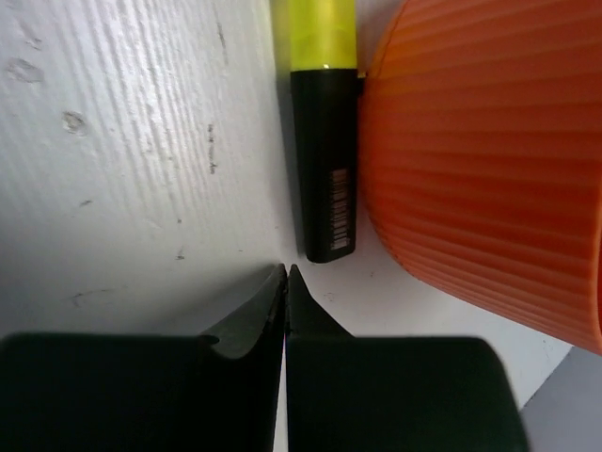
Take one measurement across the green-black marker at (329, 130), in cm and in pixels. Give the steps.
Actual size ≈ 2.3 cm
Edge pixels: (295, 131), (357, 130)
Size in pixels = √((357 - 295)² + (131 - 130)²) = 62 px
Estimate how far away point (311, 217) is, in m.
0.145
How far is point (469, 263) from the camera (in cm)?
11.5
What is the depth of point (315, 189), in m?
0.139
